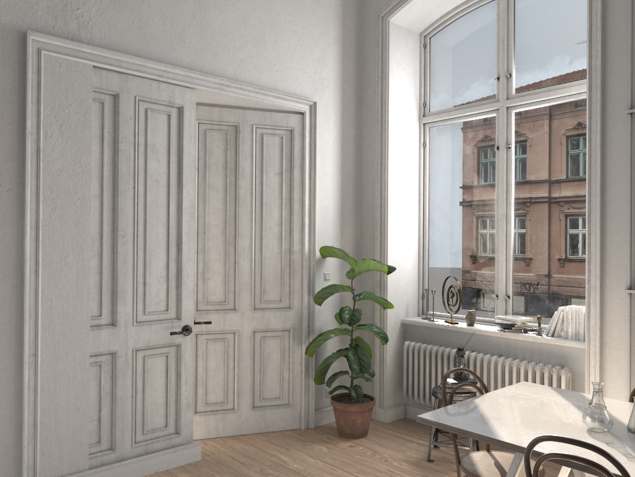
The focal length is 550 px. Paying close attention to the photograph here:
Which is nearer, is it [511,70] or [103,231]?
[103,231]

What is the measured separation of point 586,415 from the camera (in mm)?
2556

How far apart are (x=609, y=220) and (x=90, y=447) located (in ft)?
12.4

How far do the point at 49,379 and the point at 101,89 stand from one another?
1.92 metres

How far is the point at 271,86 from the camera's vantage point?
4.65m

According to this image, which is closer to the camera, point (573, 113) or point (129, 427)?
point (129, 427)

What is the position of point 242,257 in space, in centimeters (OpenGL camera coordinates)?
(-64, -12, -473)

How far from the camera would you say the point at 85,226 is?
3.63m

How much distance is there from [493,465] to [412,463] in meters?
1.27

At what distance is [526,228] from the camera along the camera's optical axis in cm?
465

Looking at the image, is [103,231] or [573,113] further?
[573,113]

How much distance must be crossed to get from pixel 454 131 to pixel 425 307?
67.3 inches

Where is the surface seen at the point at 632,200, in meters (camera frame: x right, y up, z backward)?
(2.05, 0.28, -3.57)

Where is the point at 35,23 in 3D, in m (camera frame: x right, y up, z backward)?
(-1.75, 1.37, -3.42)

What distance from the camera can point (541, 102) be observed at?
4.54 m

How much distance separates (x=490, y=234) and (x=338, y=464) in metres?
2.35

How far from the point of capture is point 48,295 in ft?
11.4

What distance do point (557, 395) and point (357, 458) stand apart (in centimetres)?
170

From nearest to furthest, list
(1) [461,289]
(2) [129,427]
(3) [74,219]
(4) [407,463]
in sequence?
(3) [74,219] → (2) [129,427] → (4) [407,463] → (1) [461,289]

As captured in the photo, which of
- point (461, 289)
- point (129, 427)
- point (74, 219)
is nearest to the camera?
point (74, 219)

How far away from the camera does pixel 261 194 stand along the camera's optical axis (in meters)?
4.81

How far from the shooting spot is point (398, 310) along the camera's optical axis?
17.1 feet

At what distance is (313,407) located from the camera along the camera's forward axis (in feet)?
16.2
